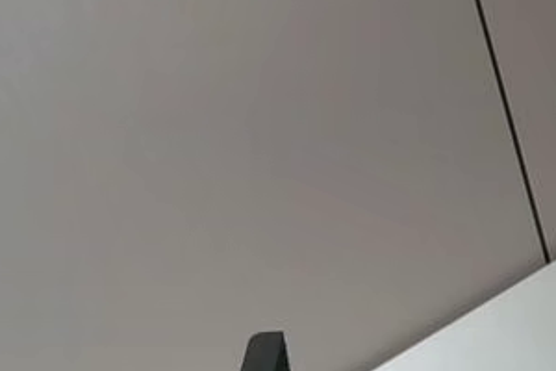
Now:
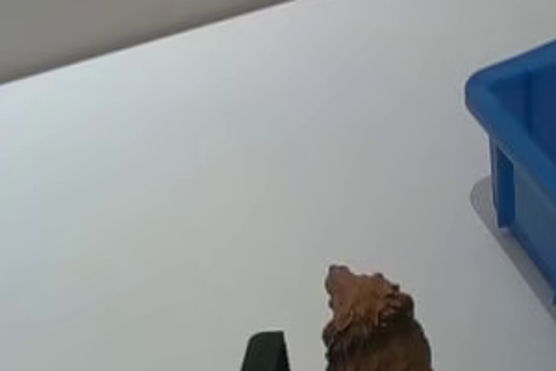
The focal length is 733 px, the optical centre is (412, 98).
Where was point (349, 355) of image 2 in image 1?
out of view
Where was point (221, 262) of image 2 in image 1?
out of view
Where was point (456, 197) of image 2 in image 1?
out of view
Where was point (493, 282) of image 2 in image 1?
out of view
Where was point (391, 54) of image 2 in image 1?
out of view
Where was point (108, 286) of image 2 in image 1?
out of view
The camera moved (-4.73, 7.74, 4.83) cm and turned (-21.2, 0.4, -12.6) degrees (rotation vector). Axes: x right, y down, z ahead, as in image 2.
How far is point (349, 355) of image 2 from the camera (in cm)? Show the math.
Same point in image 1: out of view, so can't triangulate
Depth: about 20.6 cm
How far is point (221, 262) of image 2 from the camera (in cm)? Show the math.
Same point in image 1: out of view, so can't triangulate
Depth: about 32.0 cm
